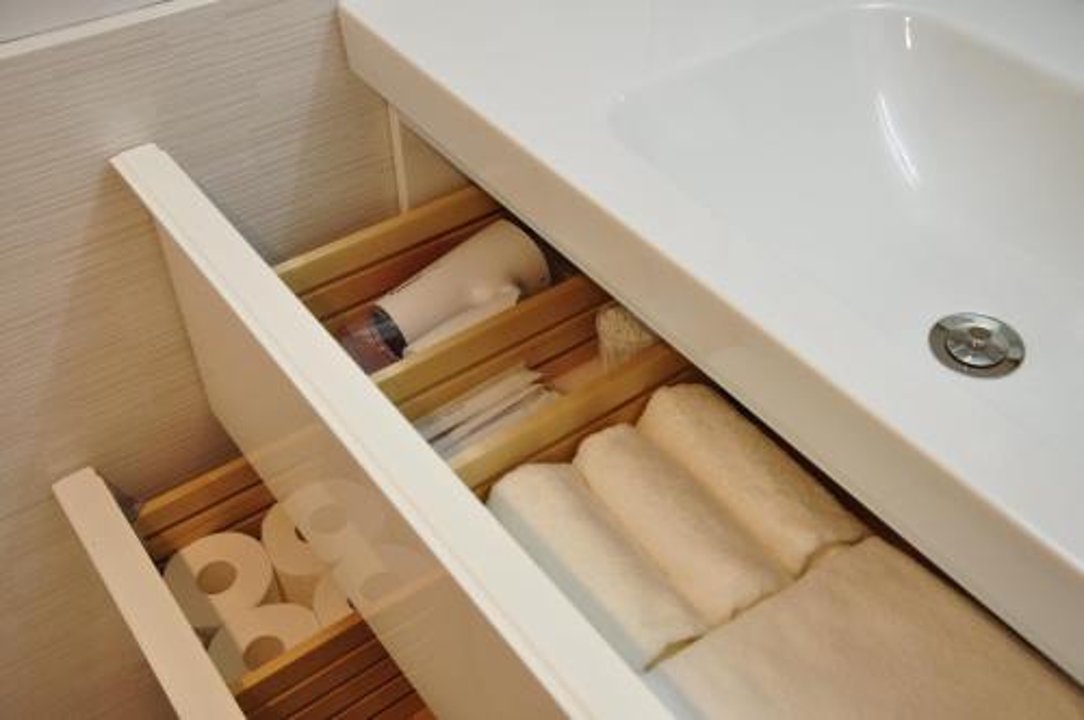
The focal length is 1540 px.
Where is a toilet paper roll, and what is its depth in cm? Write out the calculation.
Position in the image: (220, 580)
Edges: (174, 595), (269, 560)
Size in the image = sqrt((269 - 174)^2 + (595 - 560)^2) = 101 px
True size ≈ 10.9 cm
Depth = focal length * true size / size in the image = 1540 * 10.9 / 101 = 166.2 cm
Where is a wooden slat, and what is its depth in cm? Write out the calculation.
Position in the image: (488, 339)
Edges: (382, 389), (597, 287)
Size in the image = sqrt((597 - 382)^2 + (389 - 287)^2) = 238 px
True size ≈ 22.6 cm
Depth = focal length * true size / size in the image = 1540 * 22.6 / 238 = 146.2 cm
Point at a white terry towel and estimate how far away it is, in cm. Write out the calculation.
Position in the image: (749, 473)
Edges: (653, 395), (835, 543)
Size in the image = sqrt((835 - 653)^2 + (543 - 395)^2) = 235 px
True size ≈ 20.7 cm
Depth = focal length * true size / size in the image = 1540 * 20.7 / 235 = 135.7 cm
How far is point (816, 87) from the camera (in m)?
1.401
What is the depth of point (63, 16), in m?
1.345
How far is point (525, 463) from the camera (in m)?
1.395
